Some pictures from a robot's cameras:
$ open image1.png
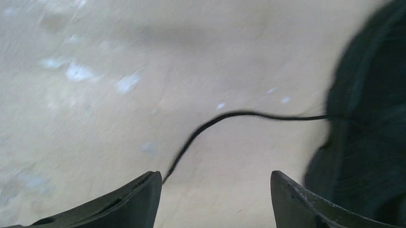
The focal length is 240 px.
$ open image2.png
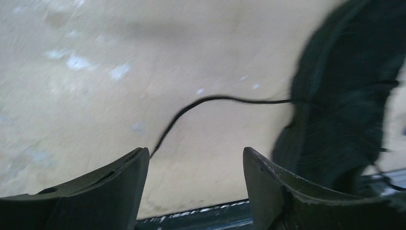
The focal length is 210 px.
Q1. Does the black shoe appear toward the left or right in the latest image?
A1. Right

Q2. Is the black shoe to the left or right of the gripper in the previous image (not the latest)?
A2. Right

